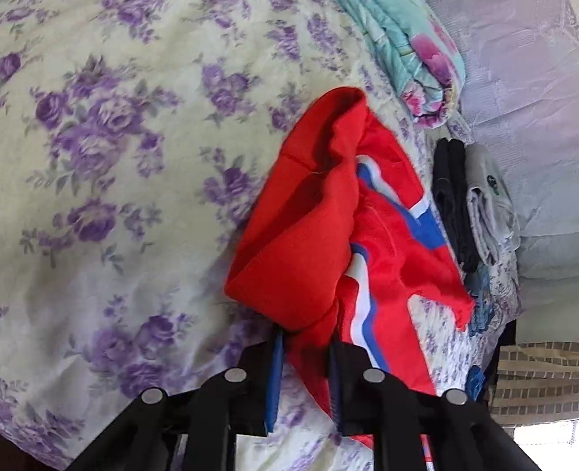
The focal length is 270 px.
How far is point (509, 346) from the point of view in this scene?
0.73 m

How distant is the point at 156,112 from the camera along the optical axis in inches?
4.73

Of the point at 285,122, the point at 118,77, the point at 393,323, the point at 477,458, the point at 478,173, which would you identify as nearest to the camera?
the point at 477,458

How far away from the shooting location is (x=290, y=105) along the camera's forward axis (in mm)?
200

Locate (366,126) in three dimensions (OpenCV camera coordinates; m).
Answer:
(0.075, -0.110, 0.246)

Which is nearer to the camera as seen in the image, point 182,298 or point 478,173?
point 182,298

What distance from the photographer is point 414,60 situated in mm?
345

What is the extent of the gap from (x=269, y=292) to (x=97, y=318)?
3.03 inches

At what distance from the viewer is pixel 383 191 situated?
269mm

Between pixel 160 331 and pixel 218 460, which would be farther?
pixel 160 331

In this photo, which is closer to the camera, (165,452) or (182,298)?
(165,452)

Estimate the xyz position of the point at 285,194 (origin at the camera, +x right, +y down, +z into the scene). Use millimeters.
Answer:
(-3, -25, 169)

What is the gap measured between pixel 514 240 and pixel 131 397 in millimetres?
716

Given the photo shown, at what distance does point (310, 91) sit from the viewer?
22.4 centimetres

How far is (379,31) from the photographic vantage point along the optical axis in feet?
1.10

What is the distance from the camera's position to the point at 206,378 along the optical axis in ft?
0.39

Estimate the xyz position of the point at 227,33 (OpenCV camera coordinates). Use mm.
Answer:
(-49, -154, 160)

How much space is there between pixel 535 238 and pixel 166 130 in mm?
1134

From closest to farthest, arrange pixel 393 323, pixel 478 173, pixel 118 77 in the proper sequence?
1. pixel 118 77
2. pixel 393 323
3. pixel 478 173

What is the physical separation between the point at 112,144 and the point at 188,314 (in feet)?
0.29

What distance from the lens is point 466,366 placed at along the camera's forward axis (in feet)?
2.06

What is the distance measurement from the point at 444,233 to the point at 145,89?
56.9 centimetres

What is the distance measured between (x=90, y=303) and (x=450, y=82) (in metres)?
0.51
